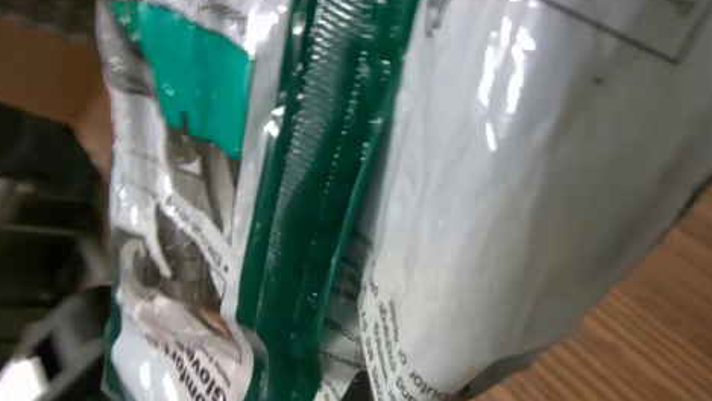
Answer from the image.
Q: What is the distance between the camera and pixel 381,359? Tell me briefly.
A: About 7.5 cm.
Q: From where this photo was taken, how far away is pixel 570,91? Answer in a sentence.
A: The camera is 5.3 cm from pixel 570,91.
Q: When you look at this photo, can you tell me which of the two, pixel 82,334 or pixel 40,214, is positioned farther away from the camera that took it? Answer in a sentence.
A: That's pixel 40,214.
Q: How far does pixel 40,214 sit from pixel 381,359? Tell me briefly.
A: Approximately 250.9 cm.
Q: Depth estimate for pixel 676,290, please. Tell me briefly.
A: Depth: 25.9 cm.
